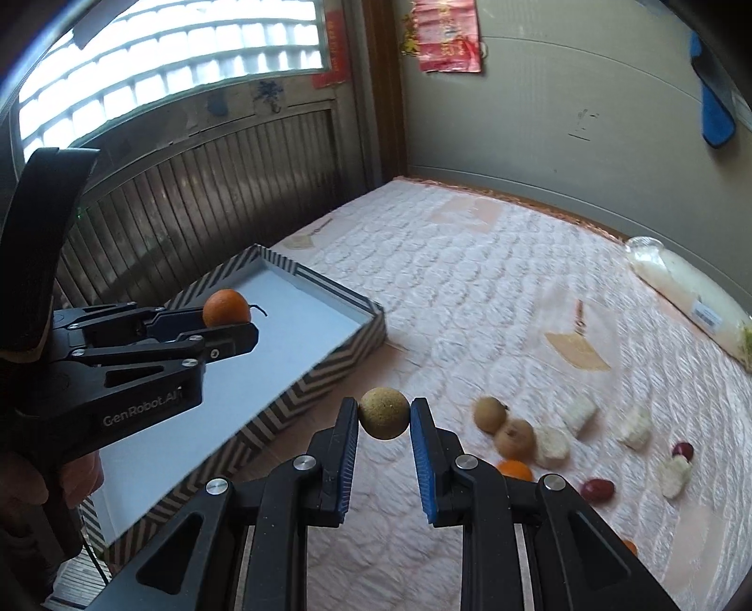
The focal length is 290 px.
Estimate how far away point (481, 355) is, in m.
0.237
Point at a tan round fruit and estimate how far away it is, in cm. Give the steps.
Position in the image: (384, 412)
Endpoints: (383, 387), (383, 440)
Apparent size = 440 - 387 = 53 px
Real size ~ 2.3 cm
Depth = focal length * real size / apparent size = 290 * 2.3 / 53 = 12.6 cm
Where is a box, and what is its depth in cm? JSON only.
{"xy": [325, 376], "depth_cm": 21.0}
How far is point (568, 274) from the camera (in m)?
0.309
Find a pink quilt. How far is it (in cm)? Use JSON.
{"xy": [470, 282], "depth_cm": 30.8}
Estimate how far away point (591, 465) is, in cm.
15.5
